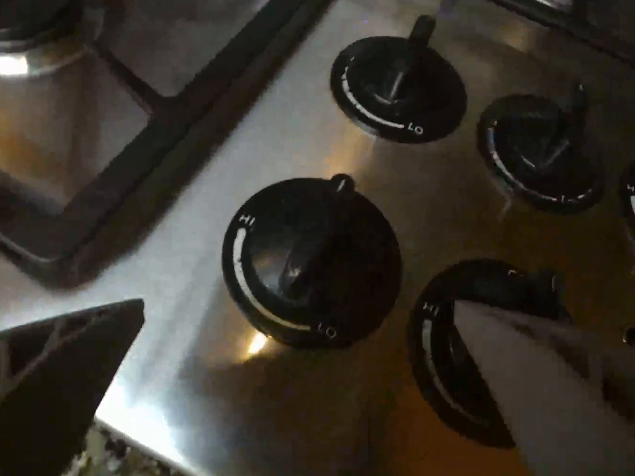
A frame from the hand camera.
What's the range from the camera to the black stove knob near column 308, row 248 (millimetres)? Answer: ~172 mm
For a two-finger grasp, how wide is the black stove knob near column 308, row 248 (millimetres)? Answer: ~67 mm
